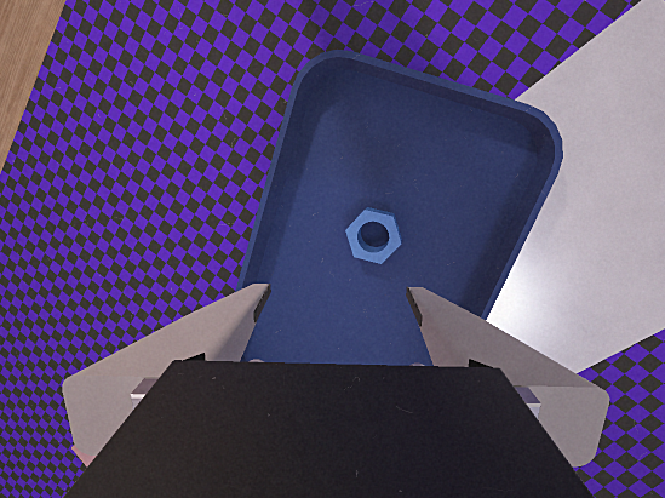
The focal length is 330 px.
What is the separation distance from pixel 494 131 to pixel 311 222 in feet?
0.519

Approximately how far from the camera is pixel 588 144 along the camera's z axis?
0.738ft

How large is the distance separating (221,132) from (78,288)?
238 millimetres

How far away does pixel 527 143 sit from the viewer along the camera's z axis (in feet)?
0.756

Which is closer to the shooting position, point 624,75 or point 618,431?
point 624,75

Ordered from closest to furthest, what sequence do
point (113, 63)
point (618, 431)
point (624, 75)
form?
point (624, 75) < point (618, 431) < point (113, 63)

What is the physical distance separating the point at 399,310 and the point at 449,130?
0.151m

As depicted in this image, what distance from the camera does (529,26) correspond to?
217 millimetres

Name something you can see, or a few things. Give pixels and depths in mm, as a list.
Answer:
- nut (366, 249): 260 mm
- tray (403, 165): 253 mm

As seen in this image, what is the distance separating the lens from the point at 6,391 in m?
0.419

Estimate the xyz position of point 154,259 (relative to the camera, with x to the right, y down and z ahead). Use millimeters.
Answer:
(-176, 10, 329)

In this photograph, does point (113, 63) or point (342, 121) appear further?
point (113, 63)

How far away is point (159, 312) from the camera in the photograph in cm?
34.2

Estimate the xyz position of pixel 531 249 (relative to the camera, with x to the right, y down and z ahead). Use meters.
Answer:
(0.154, 0.000, 0.249)

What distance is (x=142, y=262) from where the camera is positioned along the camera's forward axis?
1.092 ft

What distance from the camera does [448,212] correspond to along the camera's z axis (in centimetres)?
25.4

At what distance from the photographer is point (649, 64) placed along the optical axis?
0.678 feet

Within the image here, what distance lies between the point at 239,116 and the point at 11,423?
485mm
